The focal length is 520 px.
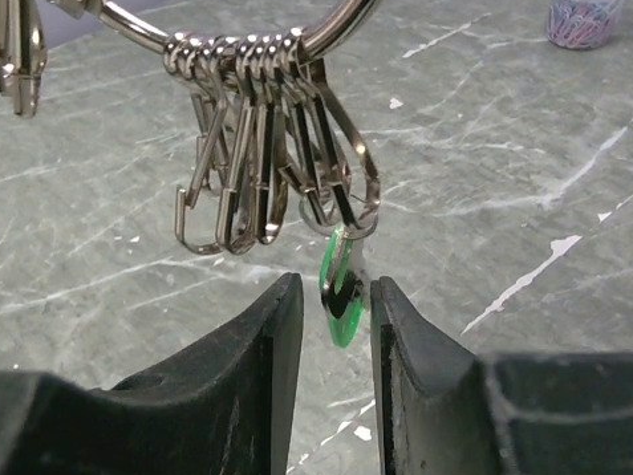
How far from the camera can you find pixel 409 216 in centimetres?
34.0

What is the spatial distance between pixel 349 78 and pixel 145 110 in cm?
17.9

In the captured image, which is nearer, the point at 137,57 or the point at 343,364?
the point at 343,364

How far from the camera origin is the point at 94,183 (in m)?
0.412

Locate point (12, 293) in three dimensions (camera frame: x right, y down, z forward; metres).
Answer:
(-0.198, 0.037, 0.355)

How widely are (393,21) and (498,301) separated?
1.039ft

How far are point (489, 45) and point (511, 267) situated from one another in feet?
0.777

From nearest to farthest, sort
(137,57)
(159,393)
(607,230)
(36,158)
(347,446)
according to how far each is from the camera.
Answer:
(159,393) → (347,446) → (607,230) → (36,158) → (137,57)

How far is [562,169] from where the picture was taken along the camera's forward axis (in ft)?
1.128

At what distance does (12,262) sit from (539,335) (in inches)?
13.59

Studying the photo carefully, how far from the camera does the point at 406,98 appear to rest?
416 millimetres

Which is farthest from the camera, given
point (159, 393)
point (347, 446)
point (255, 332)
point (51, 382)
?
point (347, 446)

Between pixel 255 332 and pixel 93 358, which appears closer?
pixel 255 332

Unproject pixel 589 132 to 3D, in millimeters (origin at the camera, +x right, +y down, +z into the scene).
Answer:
(198, -77, 361)

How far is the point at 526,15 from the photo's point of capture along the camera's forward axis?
465 millimetres

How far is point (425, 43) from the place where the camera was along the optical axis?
0.460 meters

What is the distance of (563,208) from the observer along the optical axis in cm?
32.4

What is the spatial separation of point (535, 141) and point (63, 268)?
34.0 cm

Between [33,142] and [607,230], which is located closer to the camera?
[607,230]

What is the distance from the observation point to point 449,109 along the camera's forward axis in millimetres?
400

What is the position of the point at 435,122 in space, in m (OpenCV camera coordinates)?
(0.092, -0.088, 0.392)

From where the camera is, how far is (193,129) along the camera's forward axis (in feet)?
1.423
